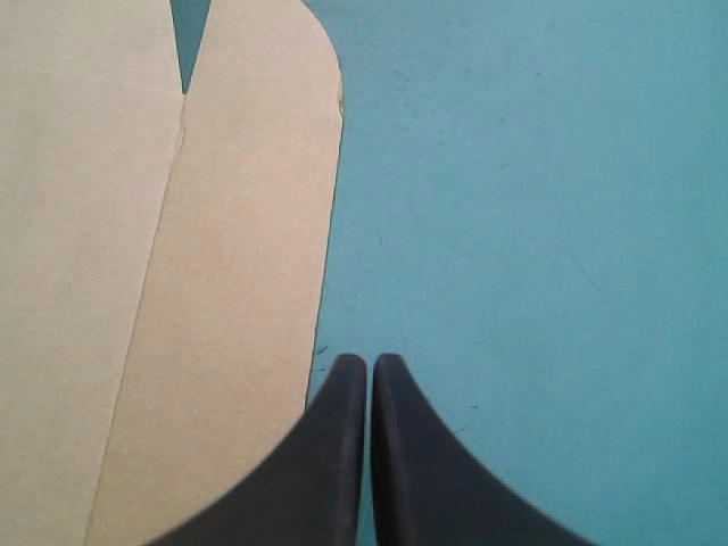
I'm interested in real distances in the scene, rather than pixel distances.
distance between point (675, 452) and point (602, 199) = 14.6 cm
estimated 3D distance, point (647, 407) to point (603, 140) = 16.2 cm
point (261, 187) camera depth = 33.9 cm
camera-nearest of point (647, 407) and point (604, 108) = point (647, 407)
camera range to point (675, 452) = 30.3 cm
